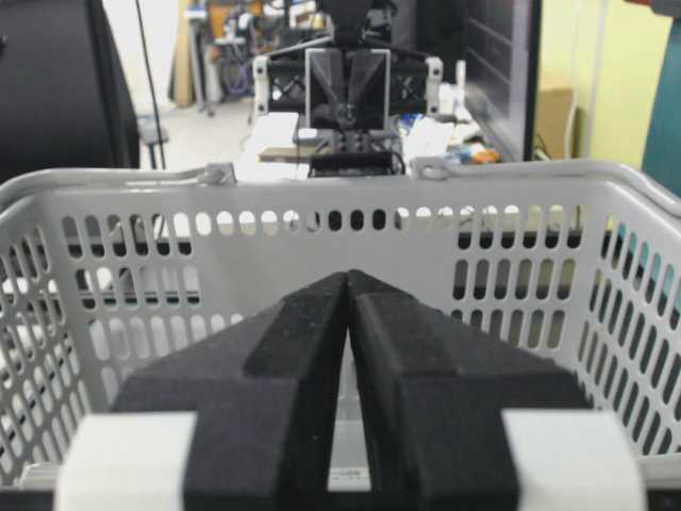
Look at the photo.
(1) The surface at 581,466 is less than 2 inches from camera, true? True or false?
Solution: False.
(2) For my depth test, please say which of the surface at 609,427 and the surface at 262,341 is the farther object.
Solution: The surface at 262,341.
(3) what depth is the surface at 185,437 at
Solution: 3 inches.
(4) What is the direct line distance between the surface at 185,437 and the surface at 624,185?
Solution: 17 inches.
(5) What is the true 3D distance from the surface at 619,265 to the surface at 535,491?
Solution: 16 inches.
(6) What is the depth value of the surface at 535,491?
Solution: 3 inches.
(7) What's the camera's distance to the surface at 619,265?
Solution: 17 inches.
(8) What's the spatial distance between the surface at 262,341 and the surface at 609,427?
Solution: 2 inches.
